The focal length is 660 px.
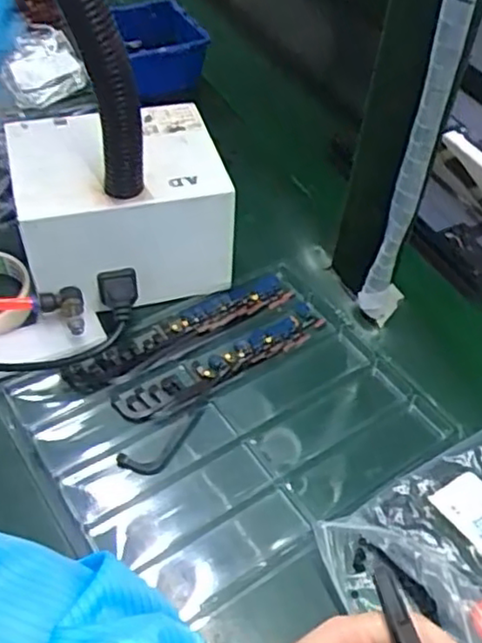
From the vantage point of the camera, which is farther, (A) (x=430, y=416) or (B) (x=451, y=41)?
(A) (x=430, y=416)

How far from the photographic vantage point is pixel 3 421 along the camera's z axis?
0.470 meters

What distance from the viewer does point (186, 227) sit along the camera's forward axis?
49.3 cm

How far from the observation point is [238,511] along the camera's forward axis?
1.402ft

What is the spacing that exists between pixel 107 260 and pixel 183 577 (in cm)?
24.1

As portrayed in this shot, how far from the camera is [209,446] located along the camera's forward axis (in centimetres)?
46.1

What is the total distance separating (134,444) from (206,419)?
0.179 feet

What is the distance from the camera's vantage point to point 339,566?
0.402 metres

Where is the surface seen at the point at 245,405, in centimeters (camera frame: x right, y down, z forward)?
(0.4, 6.2, 48.4)

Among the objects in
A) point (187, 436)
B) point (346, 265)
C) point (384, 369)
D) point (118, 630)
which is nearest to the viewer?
point (118, 630)

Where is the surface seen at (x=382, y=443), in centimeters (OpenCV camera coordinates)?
(10.2, 8.7, 47.0)

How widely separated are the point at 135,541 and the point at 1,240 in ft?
1.036

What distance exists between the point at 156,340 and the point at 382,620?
28.5 centimetres

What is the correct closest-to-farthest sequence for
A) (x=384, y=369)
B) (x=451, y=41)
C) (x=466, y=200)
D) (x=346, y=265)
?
(x=451, y=41) < (x=384, y=369) < (x=346, y=265) < (x=466, y=200)

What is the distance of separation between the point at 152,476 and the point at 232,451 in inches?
2.26

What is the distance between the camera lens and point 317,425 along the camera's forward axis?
1.576 feet

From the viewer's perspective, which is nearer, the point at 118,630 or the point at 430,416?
the point at 118,630

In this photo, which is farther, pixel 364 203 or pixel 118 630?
pixel 364 203

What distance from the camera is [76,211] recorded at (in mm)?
472

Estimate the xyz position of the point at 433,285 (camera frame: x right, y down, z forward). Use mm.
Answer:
(173, -32, 591)

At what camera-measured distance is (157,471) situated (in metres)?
0.451

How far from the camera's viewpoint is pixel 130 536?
422mm

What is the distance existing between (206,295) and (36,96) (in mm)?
382
